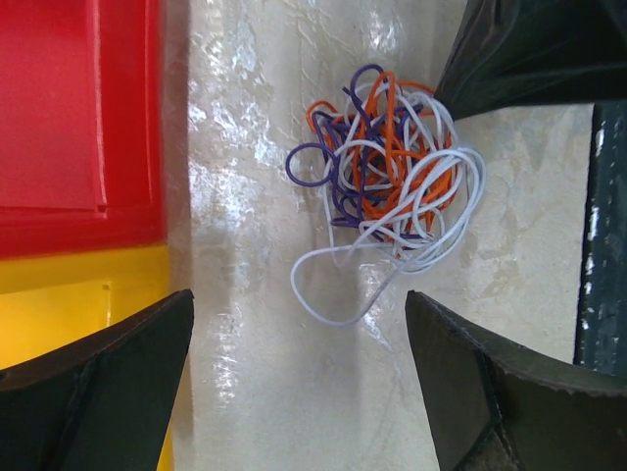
<question>What's the range from the camera to the spot at pixel <151, 312>? Answer in mm.</question>
<answer>119mm.</answer>
<question>Say whether the spot at pixel <393, 132> is located less than 70mm from the camera that shot this.</question>
<answer>Nope.</answer>
<question>Give the depth of the spot at pixel <534, 103> relative to the camera. Answer in mm.</question>
<answer>149mm.</answer>
